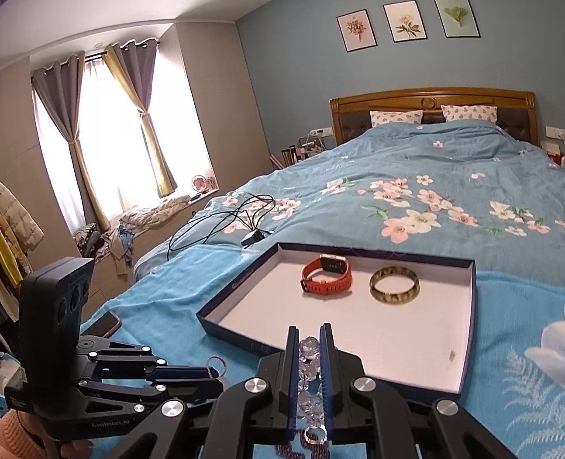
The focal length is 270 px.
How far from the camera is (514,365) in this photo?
0.484 feet

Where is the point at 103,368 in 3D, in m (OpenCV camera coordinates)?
(-0.153, 0.106, 0.164)

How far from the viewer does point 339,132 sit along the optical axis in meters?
2.354

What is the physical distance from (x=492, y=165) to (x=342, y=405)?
1.321m

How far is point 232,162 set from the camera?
2713 mm

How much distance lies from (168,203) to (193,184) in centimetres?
49.0

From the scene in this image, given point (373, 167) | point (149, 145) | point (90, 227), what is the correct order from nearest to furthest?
1. point (373, 167)
2. point (90, 227)
3. point (149, 145)

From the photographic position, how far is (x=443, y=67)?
1.571 meters

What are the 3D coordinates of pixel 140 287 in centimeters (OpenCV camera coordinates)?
(-29.6, 10.9, 49.0)

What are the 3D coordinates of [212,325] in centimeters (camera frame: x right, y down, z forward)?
(-8.3, 10.8, 28.9)

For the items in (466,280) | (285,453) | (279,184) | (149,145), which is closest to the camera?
(285,453)

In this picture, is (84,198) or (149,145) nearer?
(84,198)

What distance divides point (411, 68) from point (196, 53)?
201.4 centimetres

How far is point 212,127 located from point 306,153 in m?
0.972

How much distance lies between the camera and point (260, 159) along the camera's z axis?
3.002 m

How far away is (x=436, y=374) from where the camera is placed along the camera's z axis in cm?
17.9

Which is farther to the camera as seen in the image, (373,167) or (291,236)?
(373,167)

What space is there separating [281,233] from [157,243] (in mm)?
1805

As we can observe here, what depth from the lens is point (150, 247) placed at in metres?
2.085

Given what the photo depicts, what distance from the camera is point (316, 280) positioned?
14.23 inches

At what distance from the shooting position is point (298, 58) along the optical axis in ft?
7.614

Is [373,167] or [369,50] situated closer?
[373,167]

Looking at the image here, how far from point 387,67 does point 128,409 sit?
98.67 inches
